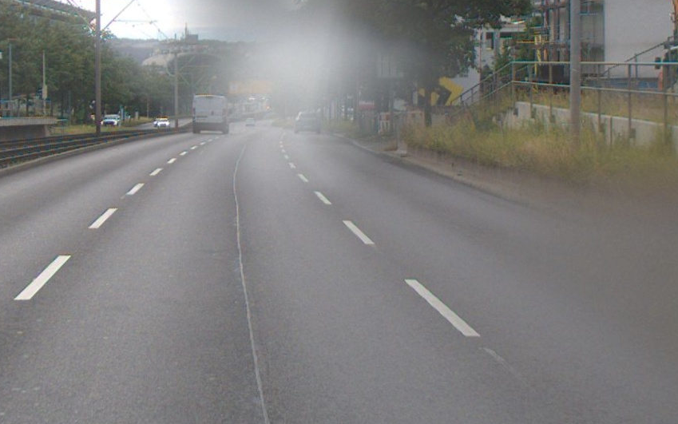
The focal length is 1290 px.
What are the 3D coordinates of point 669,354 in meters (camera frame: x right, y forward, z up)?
(2.19, 8.87, -0.89)

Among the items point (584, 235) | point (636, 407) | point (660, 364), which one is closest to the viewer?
point (636, 407)

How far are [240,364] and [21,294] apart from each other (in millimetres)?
3528

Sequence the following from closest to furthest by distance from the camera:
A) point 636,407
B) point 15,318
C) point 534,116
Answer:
point 636,407 < point 15,318 < point 534,116

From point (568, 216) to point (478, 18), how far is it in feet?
86.0

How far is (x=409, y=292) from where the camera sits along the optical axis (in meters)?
11.5

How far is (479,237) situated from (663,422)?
9.90m

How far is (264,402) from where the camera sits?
7.08 meters

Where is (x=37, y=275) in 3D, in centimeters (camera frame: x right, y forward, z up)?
(-286, 1214, -58)

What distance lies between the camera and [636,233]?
16.4 metres

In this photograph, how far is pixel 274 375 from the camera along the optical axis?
7771mm

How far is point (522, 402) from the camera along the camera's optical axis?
730 centimetres

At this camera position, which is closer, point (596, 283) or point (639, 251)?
point (596, 283)

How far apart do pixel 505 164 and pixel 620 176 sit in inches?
265

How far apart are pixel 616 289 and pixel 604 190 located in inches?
281

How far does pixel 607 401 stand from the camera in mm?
7384

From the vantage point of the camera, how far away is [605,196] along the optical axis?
18.9 meters

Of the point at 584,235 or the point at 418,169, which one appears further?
the point at 418,169

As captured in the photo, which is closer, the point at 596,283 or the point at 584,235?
the point at 596,283

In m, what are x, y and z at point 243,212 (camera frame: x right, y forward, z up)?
(-1.46, 19.80, 0.00)

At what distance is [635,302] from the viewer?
1130 centimetres

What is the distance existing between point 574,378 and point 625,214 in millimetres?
10298

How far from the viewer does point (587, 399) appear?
739 centimetres
